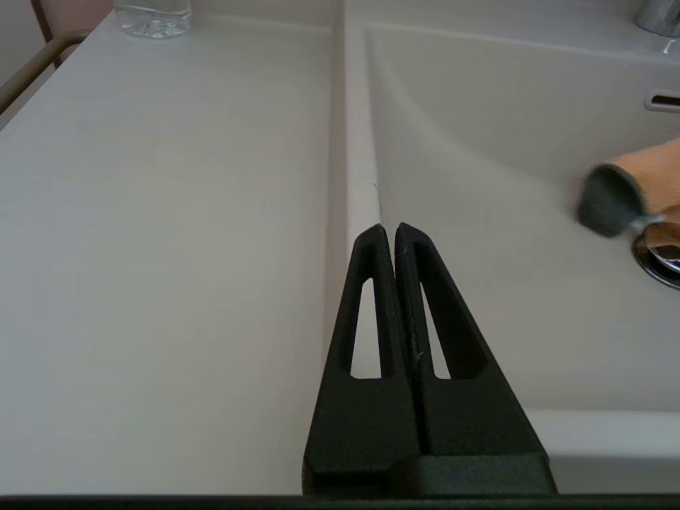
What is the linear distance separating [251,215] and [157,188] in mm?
63

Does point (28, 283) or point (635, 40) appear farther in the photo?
point (635, 40)

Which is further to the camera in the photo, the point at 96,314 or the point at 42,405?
the point at 96,314

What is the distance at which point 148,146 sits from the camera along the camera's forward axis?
0.319m

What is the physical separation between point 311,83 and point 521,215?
0.721 ft

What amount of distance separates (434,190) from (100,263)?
260 millimetres

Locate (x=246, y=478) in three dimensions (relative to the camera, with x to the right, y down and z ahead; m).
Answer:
(-0.038, 0.090, 0.184)

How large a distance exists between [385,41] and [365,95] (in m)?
0.133

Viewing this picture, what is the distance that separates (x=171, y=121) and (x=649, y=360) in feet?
1.273

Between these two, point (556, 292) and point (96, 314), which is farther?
point (556, 292)

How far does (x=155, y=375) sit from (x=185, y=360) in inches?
0.57

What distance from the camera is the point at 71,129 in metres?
0.321

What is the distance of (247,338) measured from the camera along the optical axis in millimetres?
227

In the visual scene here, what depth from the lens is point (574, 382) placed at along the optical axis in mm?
297

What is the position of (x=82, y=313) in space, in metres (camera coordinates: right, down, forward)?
(-0.126, 0.029, 0.226)

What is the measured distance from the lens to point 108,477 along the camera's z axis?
17.7 centimetres

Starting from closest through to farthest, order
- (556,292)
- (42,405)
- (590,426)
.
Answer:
1. (590,426)
2. (42,405)
3. (556,292)

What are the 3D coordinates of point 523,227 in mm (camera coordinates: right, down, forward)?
(160, -24, 395)

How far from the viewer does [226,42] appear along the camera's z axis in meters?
0.439

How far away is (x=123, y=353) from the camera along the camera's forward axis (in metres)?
0.213

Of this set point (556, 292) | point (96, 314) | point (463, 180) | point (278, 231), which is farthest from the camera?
point (463, 180)

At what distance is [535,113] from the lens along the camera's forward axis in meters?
0.404

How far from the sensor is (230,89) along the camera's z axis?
0.383 m
